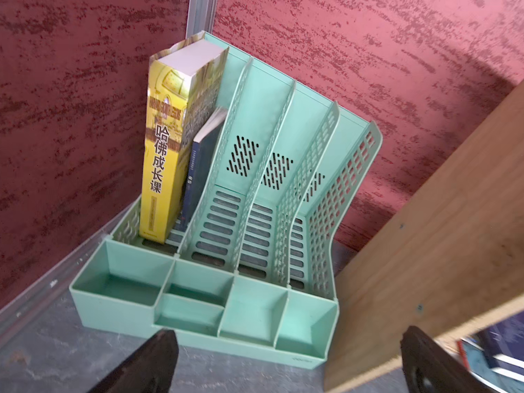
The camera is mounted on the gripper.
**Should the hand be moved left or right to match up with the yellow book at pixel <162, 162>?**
left

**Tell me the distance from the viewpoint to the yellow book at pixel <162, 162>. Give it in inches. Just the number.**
12

